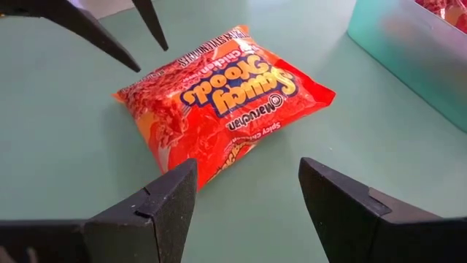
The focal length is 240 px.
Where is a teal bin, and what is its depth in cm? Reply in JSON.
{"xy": [416, 44], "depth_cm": 20.8}
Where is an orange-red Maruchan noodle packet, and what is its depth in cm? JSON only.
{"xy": [211, 102], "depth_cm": 17.6}
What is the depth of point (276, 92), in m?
0.18
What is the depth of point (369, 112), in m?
0.22
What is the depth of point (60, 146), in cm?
20.3
